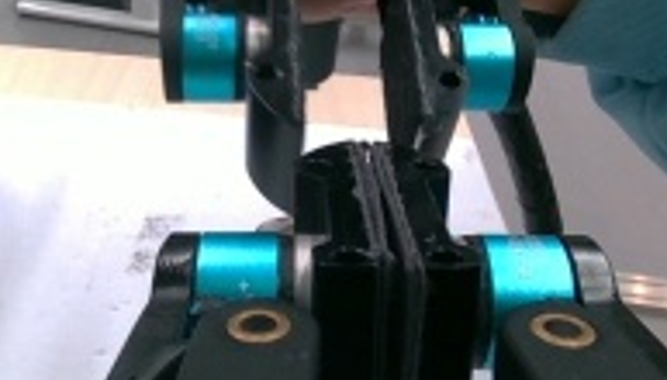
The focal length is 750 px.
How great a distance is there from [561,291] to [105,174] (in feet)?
1.35

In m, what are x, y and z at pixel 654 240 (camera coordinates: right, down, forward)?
(0.691, 0.108, 1.663)

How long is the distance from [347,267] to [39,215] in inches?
14.86

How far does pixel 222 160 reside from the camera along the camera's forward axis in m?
0.49

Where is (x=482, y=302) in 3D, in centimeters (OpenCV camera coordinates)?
(1.7, 1.3, 8.6)

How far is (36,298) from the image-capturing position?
0.37 meters

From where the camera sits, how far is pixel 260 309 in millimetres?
74

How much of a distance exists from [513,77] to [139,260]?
0.29m

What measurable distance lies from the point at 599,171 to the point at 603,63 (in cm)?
167.4

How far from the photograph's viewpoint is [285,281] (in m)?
0.09

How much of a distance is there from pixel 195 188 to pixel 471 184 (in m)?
0.19

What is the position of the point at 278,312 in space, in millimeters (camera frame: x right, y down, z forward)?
(-6, 12, 73)

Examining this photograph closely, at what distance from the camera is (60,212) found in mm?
424

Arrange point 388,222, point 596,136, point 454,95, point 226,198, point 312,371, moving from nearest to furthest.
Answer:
point 312,371 → point 388,222 → point 454,95 → point 226,198 → point 596,136

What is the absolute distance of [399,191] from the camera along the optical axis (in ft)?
0.32

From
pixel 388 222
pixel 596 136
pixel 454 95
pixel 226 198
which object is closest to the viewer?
pixel 388 222

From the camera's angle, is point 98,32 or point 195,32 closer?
point 195,32

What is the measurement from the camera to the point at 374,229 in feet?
0.29

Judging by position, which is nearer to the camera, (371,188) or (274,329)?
(274,329)

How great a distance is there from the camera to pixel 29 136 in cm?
48.0

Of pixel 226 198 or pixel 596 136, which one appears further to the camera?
pixel 596 136

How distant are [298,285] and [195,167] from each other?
16.02 inches

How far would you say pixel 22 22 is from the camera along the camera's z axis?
2089 millimetres
